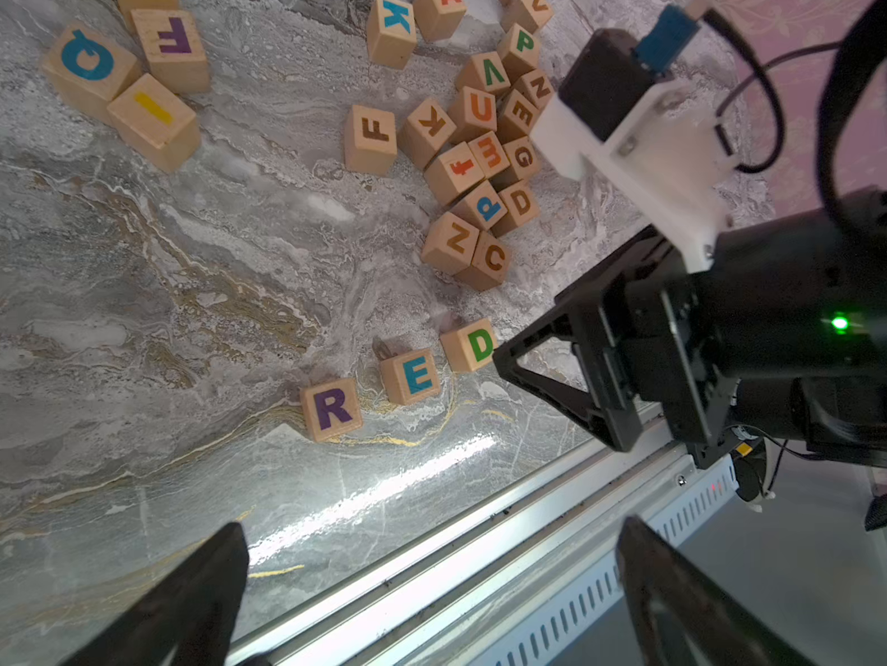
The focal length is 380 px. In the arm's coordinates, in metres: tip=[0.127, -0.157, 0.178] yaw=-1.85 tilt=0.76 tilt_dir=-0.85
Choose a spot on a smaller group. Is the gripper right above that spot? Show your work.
Smaller group: at (133, 68)
Spot straight below the gripper: (316, 444)
Offset right in the image ≈ -0.108 m
Offset up in the image ≈ 0.194 m
Image right, in the arm's axes = (cos(yaw), sin(yaw)) = (cos(-1.85), sin(-1.85)) = (-0.276, -0.961)
Image up, in the arm's axes = (-sin(yaw), cos(yaw)) = (0.961, -0.276)
Move = offset right · image right + offset up · image up = -0.108 · (-0.276, -0.961) + 0.194 · (0.961, -0.276) = (0.216, 0.050) m
New position = tip + move = (0.127, -0.157) + (0.216, 0.050) = (0.343, -0.107) m
Distance to move = √(0.216² + 0.050²) = 0.222 m
Lined up (within 0.02 m)? 0.222 ≥ 0.02, so no
